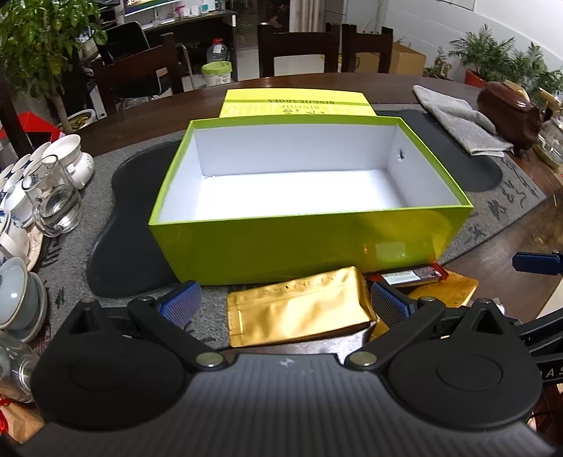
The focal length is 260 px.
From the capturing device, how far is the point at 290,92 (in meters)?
0.476

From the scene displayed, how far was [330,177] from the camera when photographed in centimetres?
36.5

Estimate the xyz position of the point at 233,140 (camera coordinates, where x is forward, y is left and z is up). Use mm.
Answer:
(324, 69, 104)

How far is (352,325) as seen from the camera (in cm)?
20.7

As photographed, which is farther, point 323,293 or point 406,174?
point 406,174

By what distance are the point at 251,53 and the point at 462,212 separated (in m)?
3.517

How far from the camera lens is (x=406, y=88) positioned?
643mm

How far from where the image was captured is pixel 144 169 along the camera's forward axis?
368 millimetres

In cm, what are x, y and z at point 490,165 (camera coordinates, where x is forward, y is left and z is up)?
(42.4, -43.3, 11.9)

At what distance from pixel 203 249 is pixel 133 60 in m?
1.088

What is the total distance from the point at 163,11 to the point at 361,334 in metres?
2.903

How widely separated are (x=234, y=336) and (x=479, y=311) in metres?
0.199

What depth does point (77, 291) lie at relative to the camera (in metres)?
0.230

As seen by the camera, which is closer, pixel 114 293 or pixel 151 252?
pixel 114 293

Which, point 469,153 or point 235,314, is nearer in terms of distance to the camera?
point 235,314

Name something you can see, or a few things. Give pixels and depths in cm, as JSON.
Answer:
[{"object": "lime-green cardboard box", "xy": [306, 246], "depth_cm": 21.3}, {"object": "flat gold foil pouch", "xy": [299, 309], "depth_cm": 22.0}]

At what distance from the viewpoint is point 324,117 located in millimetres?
311

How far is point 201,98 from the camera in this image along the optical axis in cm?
52.9
